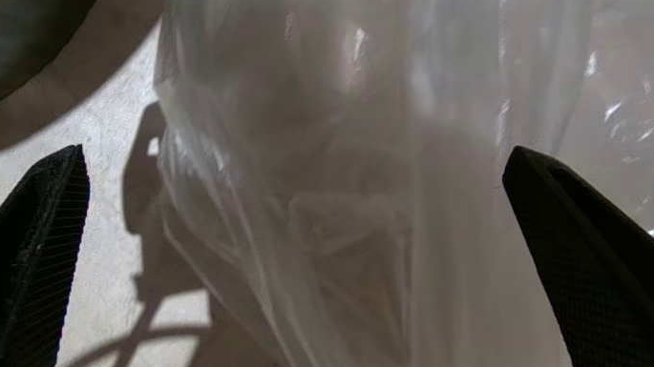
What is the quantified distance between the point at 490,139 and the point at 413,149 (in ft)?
0.083

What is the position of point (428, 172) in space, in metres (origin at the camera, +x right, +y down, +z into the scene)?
(0.034, -0.004, 0.218)

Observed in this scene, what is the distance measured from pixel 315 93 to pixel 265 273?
0.235 ft

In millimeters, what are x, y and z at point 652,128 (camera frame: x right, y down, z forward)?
(123, -21, 249)

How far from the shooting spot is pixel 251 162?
0.230 meters

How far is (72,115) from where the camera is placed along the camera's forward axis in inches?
8.84

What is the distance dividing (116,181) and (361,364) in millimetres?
120

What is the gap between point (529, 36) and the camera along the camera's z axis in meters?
0.216

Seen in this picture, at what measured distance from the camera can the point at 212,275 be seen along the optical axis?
241mm

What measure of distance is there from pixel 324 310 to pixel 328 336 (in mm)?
11

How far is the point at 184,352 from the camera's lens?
245 millimetres

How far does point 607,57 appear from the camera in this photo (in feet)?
0.768

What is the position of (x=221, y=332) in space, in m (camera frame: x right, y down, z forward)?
(-0.043, 0.060, 0.245)

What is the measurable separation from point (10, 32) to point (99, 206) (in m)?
0.080

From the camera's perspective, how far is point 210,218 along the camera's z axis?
23.6 cm

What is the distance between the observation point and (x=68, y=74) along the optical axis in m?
0.222

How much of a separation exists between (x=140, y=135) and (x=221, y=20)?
5.3 cm

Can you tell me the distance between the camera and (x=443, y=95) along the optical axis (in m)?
0.214
